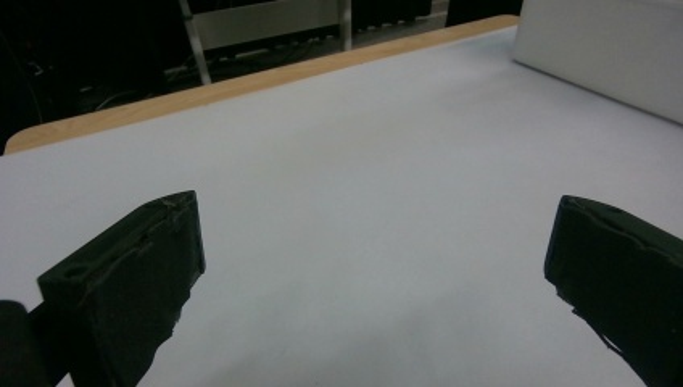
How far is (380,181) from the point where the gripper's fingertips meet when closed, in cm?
16.5

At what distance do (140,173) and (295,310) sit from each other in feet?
0.621

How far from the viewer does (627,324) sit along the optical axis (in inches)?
2.81

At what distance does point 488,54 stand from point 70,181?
489 mm

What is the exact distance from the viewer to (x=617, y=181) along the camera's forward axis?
0.271m

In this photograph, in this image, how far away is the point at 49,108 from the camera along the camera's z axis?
121.6 cm

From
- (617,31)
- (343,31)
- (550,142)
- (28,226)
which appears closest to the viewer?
(28,226)

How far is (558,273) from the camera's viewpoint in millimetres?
88

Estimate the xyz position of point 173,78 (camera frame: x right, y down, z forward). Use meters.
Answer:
(-0.911, -0.626, 1.882)

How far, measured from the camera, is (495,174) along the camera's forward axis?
0.279 metres

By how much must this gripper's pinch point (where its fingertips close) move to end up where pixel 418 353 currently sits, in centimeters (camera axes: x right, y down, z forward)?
(2.9, 7.3, 6.2)

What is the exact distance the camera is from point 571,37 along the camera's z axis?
0.371 m

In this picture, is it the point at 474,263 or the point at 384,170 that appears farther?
the point at 384,170

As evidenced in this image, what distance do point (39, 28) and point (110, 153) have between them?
1.762m

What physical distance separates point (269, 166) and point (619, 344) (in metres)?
0.256

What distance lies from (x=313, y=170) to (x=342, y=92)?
14.0 centimetres

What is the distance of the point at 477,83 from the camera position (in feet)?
1.316

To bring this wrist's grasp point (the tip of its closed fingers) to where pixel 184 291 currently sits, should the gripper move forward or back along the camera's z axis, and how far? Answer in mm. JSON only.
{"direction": "back", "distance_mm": 33}

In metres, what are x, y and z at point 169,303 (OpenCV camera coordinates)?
(-0.037, 0.024, 0.075)

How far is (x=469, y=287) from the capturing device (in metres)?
0.204

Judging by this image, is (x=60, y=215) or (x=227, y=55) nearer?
(x=60, y=215)

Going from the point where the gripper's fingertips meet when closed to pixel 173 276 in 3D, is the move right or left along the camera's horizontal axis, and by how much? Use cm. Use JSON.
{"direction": "left", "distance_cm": 4.6}

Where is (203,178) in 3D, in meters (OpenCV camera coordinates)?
(-0.112, -0.013, 0.283)

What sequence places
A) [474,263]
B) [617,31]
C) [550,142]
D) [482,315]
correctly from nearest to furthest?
[482,315], [474,263], [550,142], [617,31]

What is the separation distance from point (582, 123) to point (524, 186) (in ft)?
0.420

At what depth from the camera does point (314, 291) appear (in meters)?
0.205

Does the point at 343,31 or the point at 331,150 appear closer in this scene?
the point at 331,150
